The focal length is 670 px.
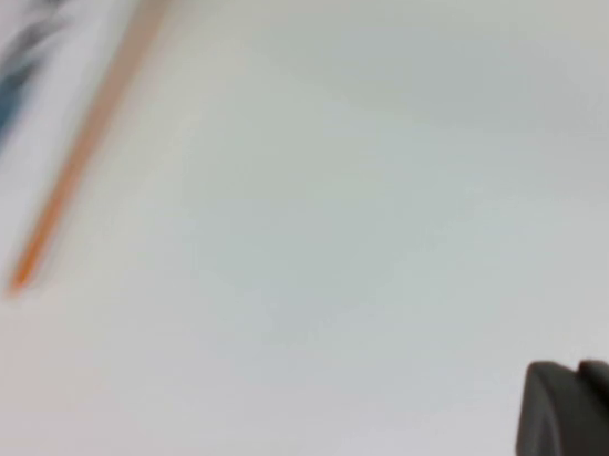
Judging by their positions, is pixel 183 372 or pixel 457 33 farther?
pixel 457 33

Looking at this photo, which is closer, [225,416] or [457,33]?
[225,416]

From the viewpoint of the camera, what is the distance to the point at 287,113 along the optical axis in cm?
43.4

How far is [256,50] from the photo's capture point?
17.40 inches

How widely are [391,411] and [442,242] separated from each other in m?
0.109

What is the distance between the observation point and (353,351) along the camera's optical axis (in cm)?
39.8

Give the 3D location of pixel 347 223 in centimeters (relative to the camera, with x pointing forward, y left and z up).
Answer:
(41.9, -2.7, 0.3)

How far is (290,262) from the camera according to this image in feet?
1.338

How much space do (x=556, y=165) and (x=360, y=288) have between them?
0.159 m

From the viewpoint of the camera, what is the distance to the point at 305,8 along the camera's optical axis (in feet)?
1.490

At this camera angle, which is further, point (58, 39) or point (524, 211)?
point (524, 211)

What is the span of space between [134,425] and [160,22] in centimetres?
24.2

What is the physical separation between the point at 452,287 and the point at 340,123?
0.127 metres

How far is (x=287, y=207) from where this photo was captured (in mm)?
417

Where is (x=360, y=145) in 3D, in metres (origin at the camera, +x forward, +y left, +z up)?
(0.434, -0.036, 0.053)

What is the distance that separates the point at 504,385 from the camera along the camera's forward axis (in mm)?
404

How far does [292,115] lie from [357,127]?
42 mm

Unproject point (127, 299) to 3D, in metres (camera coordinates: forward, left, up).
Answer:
(0.389, 0.102, -0.041)

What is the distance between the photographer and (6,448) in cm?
36.0

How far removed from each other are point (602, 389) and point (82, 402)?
32.4 cm

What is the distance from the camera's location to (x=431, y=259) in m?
0.420
